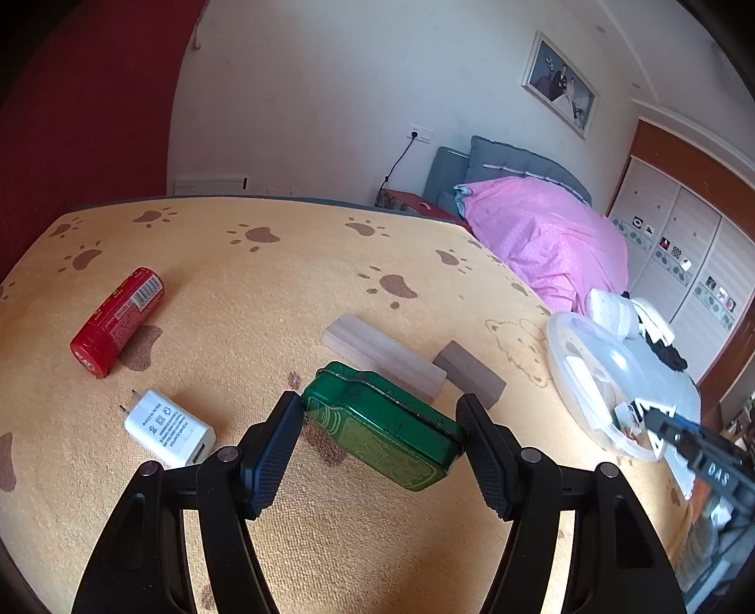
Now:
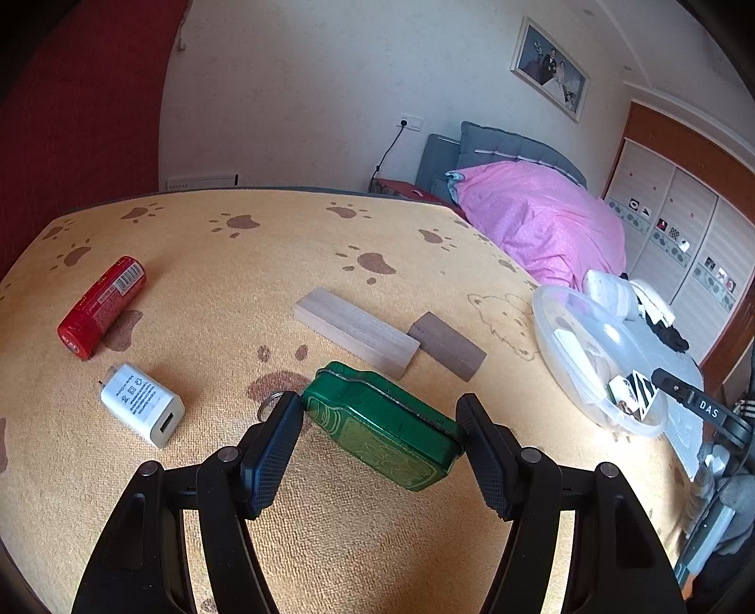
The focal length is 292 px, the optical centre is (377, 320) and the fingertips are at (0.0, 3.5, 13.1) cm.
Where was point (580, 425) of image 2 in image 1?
[587, 450]
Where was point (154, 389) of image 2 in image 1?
[186, 420]
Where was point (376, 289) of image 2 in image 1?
[400, 314]
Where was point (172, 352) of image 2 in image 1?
[197, 375]
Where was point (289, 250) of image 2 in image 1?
[311, 269]
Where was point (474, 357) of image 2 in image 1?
[495, 386]
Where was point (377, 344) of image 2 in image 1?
[407, 374]
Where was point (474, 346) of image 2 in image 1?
[495, 375]
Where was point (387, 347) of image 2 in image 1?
[416, 377]
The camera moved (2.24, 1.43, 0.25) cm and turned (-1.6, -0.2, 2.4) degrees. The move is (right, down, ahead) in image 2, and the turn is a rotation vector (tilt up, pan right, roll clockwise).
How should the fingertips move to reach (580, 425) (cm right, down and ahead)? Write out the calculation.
Same point in image 1: (587, 450)
Lens distortion: too large to triangulate
Depth by eye ≈ 19.8 cm
Right of the camera ≈ 17.8 cm
Down from the camera ≈ 9.3 cm
Offset = (right, down, depth) - fingertips = (17.8, 9.3, 19.8) - (0.0, 3.5, 13.1) = (17.8, 5.8, 6.7) cm
Would the fingertips close on that exact spot? no
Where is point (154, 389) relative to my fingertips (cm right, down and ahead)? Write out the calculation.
Same point in image 1: (186, 420)
Lens distortion: too large to triangulate
Depth by eye ≈ 11.5 cm
Right of the camera ≈ -11.5 cm
Down from the camera ≈ 3.6 cm
Offset = (right, down, depth) - fingertips = (-11.5, 3.6, 11.5) - (0.0, 3.5, 13.1) = (-11.5, 0.1, -1.6) cm
Would the fingertips close on that exact spot? no
